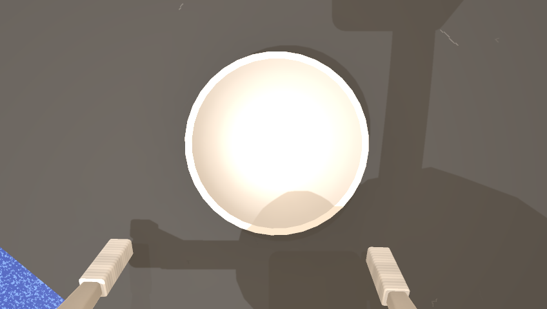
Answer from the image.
Estimate depth: the bowl at column 277, row 143. A rough figure will do. The z-distance from the camera to the bowl at column 277, row 143 is 163 mm.
Work out how far the bowl at column 277, row 143 is from pixel column 118, row 150. A rough figure will do. The segment joining the bowl at column 277, row 143 and pixel column 118, row 150 has a length of 78 mm.
From pixel column 495, row 255, how far is pixel column 275, row 198? A rough figure will do. In the real scene, pixel column 495, row 255 and pixel column 275, row 198 are separated by 119 mm, point to point.
I want to know how far pixel column 93, row 51 is from the camera. A rough figure will do. The scene depth at pixel column 93, row 51 is 162 mm.
What depth would a depth sensor at the camera report for pixel column 495, row 255? A rough figure will do. Pixel column 495, row 255 lies at roughly 174 mm from the camera.
How far is it from pixel column 342, row 52 over to pixel column 254, row 40? A rough figure will do. The distance separating pixel column 342, row 52 and pixel column 254, row 40 is roughly 44 mm.
Find the depth of pixel column 118, row 150. A rough figure will do. The camera sees pixel column 118, row 150 at a depth of 164 mm.
